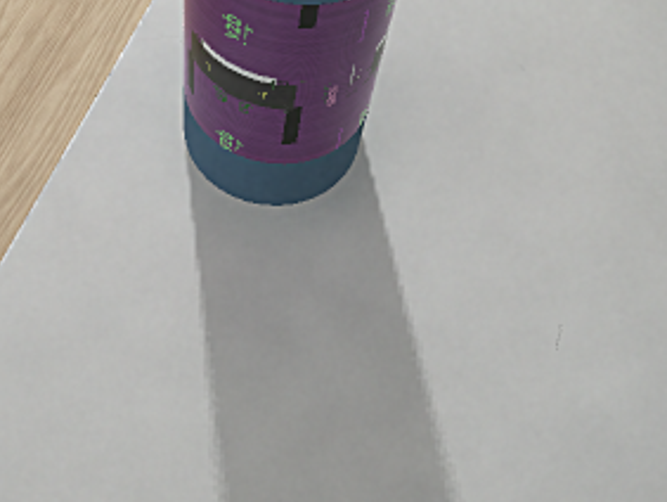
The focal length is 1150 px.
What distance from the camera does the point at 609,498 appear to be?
509mm

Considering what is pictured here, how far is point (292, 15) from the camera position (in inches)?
16.50

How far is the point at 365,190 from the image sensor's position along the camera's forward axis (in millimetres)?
562

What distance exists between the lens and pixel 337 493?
496mm
